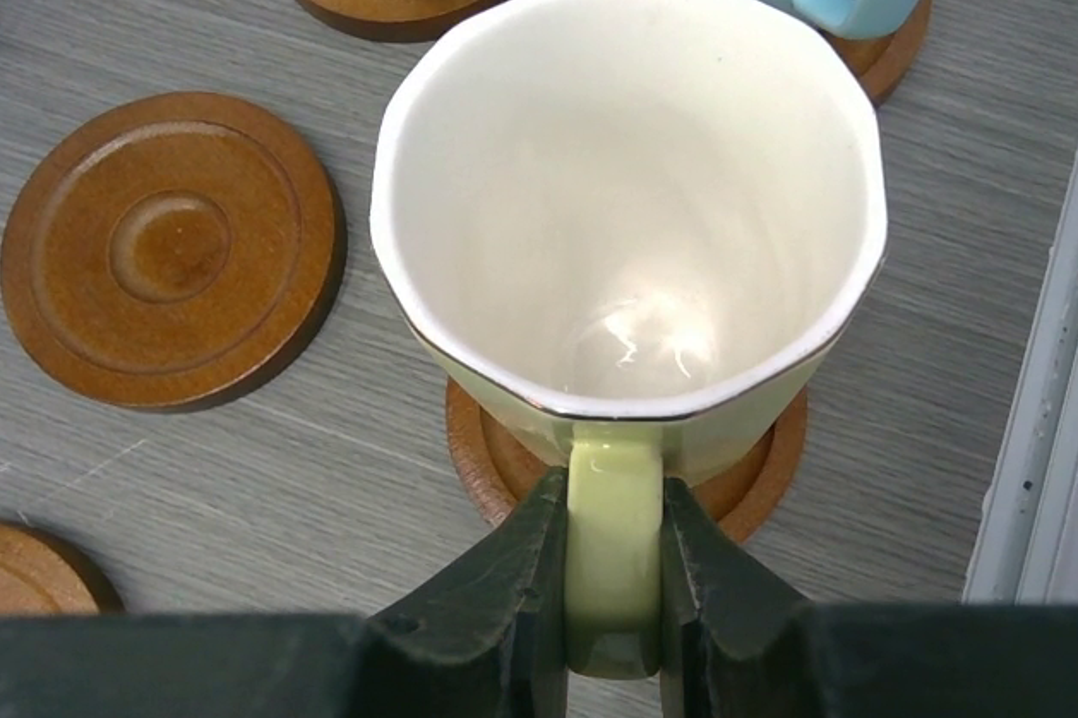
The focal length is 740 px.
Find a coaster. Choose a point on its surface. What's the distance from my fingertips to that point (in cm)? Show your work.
Where the fingertips would meet: at (613, 493), depth ≈ 14.9 cm
Coaster: at (175, 223), depth ≈ 24.5 cm
Forward = object depth - fingertip depth = 24.5 - 14.9 = 9.6 cm
Right of the fingertips ≈ -14.8 cm
Down from the fingertips ≈ -7.8 cm
Total distance = √(forward² + right² + down²) = √(9.6² + (-14.8)² + (-7.8)²) = 19.3 cm
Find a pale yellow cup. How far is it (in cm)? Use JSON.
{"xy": [629, 192], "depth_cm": 15.9}
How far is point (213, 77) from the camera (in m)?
0.262
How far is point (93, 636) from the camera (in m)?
0.034
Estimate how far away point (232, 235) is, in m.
0.240
